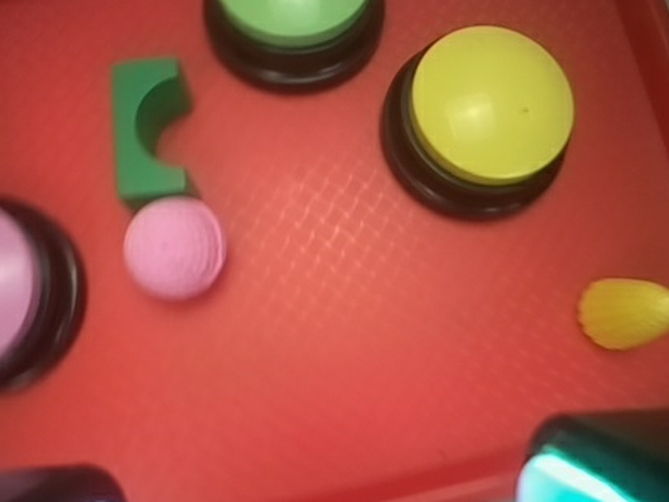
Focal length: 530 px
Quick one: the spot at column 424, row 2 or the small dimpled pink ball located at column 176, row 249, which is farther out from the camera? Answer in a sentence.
Of the small dimpled pink ball located at column 176, row 249 and the spot at column 424, row 2, the one with the larger depth is the spot at column 424, row 2.
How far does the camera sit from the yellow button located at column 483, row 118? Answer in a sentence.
The z-distance from the camera to the yellow button located at column 483, row 118 is 8.8 inches.
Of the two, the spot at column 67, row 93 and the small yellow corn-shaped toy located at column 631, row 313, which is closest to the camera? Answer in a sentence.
Between the spot at column 67, row 93 and the small yellow corn-shaped toy located at column 631, row 313, the one that comes first in depth is the small yellow corn-shaped toy located at column 631, row 313.
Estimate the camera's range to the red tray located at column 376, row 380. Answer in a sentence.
As far as I can tell, the red tray located at column 376, row 380 is 9.2 inches from the camera.
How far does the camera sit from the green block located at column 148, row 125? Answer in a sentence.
The green block located at column 148, row 125 lies at roughly 9.4 inches from the camera.
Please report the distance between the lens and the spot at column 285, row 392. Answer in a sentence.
The depth of the spot at column 285, row 392 is 9.1 inches.
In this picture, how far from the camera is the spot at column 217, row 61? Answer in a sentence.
From the viewpoint of this photo, the spot at column 217, row 61 is 10.4 inches away.
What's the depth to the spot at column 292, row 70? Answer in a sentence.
The spot at column 292, row 70 appears at a camera distance of 9.9 inches.
